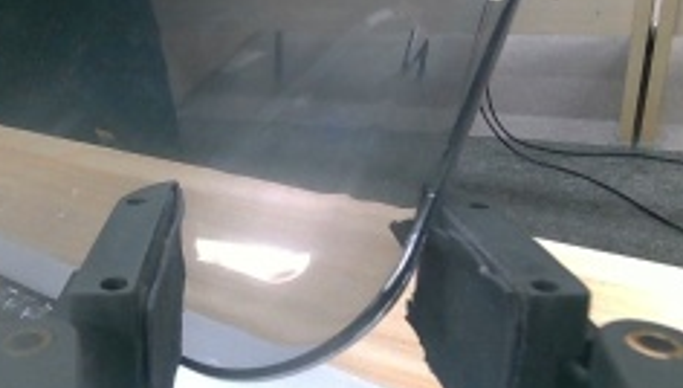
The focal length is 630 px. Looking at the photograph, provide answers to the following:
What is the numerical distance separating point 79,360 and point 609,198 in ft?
4.339

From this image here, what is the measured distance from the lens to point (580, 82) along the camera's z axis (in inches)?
61.69

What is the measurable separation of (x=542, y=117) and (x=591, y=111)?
10.1 centimetres

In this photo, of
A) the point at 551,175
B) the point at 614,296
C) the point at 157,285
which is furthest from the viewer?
the point at 551,175

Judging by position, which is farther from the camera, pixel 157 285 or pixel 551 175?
pixel 551 175

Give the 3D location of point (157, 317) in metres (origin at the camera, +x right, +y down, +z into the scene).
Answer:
(-0.022, 0.015, 0.073)

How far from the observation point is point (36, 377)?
0.190 feet

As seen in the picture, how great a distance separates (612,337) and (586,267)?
199 millimetres

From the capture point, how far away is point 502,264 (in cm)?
7.9

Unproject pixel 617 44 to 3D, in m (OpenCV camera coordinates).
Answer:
(0.528, -0.290, 1.313)

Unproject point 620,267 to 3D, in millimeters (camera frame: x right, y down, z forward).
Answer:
(105, 28, 258)

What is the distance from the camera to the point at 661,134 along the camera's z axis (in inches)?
54.19

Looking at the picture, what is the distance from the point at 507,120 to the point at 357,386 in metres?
1.389

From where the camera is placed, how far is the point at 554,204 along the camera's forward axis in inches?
50.79

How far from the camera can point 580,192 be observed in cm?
130.2

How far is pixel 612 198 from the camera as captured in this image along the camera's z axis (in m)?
1.275

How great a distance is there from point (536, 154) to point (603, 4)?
334 millimetres

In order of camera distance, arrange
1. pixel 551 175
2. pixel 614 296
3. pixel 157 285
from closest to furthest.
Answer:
pixel 157 285 < pixel 614 296 < pixel 551 175

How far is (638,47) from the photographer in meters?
1.230

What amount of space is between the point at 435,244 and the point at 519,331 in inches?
0.83

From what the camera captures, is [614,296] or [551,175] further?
[551,175]

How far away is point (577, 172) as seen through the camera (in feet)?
4.420
